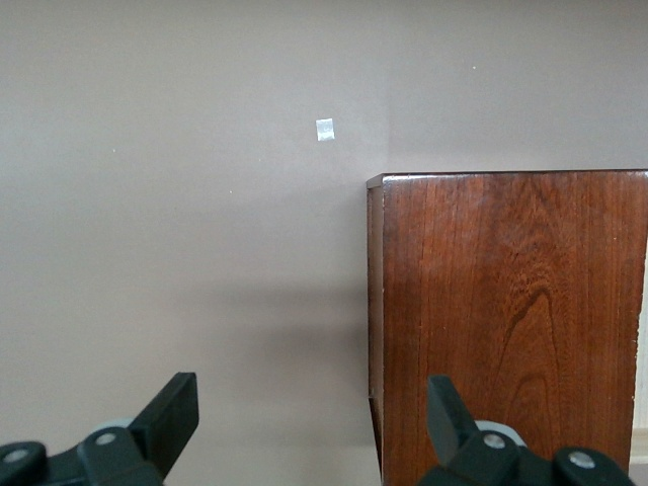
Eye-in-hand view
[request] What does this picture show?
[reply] A reddish-brown wooden piece with a glossy grain stands on the right against a plain greyish-beige background with a small pale square on it, and two black gripper fingers reach in from the bottom.
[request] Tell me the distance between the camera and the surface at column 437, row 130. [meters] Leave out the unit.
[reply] 0.560
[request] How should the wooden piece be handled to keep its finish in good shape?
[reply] Avoid scraping or knocking its polished surface and edges with anything hard.
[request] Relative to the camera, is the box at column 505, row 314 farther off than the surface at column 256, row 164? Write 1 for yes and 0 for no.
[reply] 0
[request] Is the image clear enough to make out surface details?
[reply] Yes, it's reasonably sharp, with soft lighting and faint shadows on the plain background.
